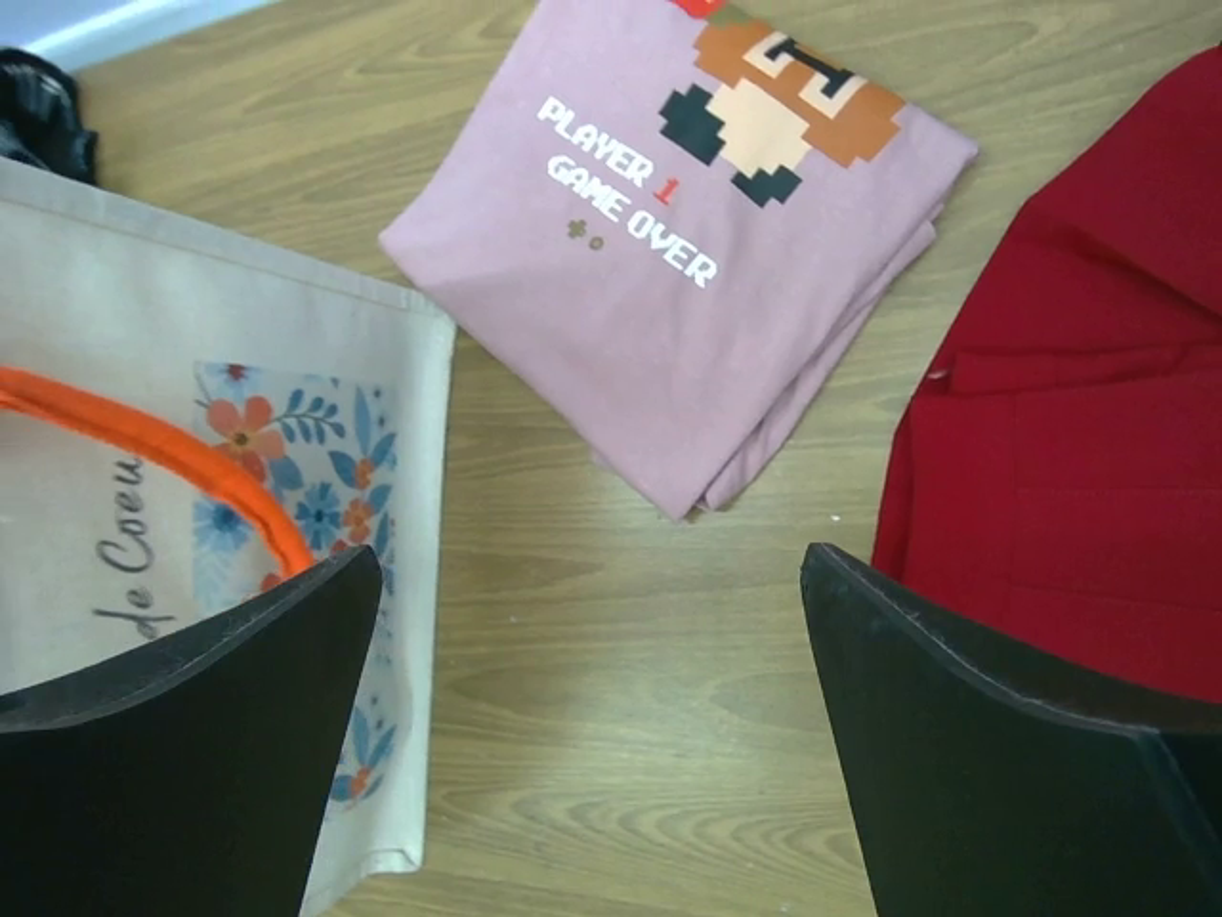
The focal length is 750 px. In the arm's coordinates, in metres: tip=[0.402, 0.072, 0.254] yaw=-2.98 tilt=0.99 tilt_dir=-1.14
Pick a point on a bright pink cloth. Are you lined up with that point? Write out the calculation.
Bright pink cloth: pixel (673, 211)
Where the gripper would land if lowered straight down: (787, 530)
Offset right in the image: about -0.046 m
Offset up in the image: about 0.157 m
Image right, in the arm's axes = (cos(yaw), sin(yaw)) = (cos(-2.98), sin(-2.98)) = (-0.987, -0.161)
Image up, in the arm's axes = (-sin(yaw), cos(yaw)) = (0.161, -0.987)
Move = offset right * image right + offset up * image up = -0.046 * (-0.987, -0.161) + 0.157 * (0.161, -0.987) = (0.071, -0.148) m
New position = tip + move = (0.402, 0.072) + (0.071, -0.148) = (0.473, -0.076) m
Distance to move = sqrt(0.071^2 + (-0.148)^2) = 0.164 m
Lined up (within 0.02 m)? 0.164 >= 0.02, so no
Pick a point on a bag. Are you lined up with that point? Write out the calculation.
Bag: pixel (308, 367)
Where the gripper would land if lowered straight down: (787, 530)
Offset right in the image: about -0.205 m
Offset up in the image: about 0.080 m
Image right, in the arm's axes = (cos(yaw), sin(yaw)) = (cos(-2.98), sin(-2.98)) = (-0.987, -0.161)
Image up, in the arm's axes = (-sin(yaw), cos(yaw)) = (0.161, -0.987)
Move = offset right * image right + offset up * image up = -0.205 * (-0.987, -0.161) + 0.080 * (0.161, -0.987) = (0.215, -0.046) m
New position = tip + move = (0.402, 0.072) + (0.215, -0.046) = (0.617, 0.026) m
Distance to move = sqrt(0.215^2 + (-0.046)^2) = 0.220 m
Lined up (within 0.02 m)? 0.220 >= 0.02, so no
